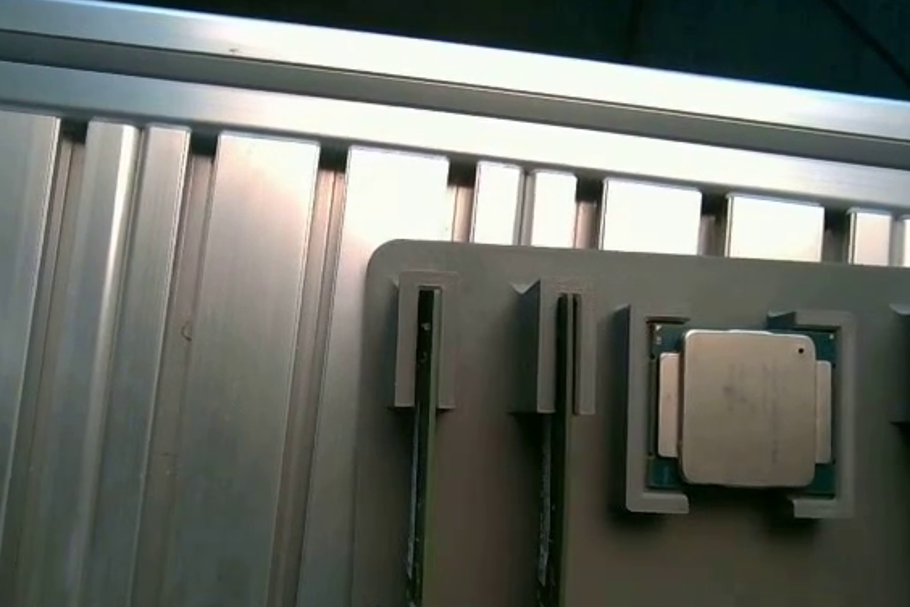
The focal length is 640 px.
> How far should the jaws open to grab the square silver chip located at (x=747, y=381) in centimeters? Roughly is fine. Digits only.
4
